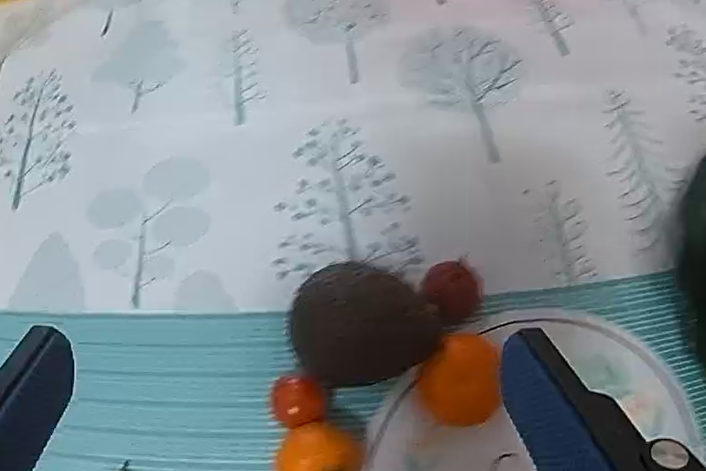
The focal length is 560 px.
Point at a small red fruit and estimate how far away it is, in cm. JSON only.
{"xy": [300, 400], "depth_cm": 25.7}
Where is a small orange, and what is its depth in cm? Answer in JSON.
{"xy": [458, 380], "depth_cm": 24.2}
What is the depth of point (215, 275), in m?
0.322
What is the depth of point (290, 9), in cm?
43.9
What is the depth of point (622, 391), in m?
0.254
